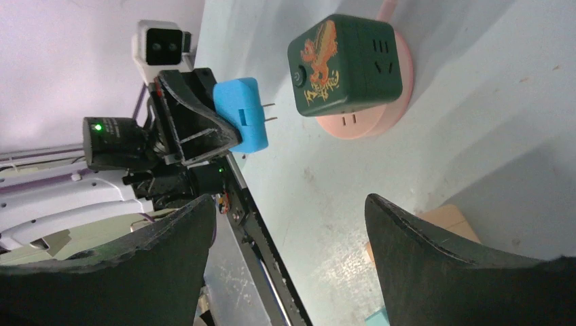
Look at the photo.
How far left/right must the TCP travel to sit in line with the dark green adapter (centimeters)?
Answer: 3.2 cm to the right.
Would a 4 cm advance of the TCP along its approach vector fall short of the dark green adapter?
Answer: Yes.
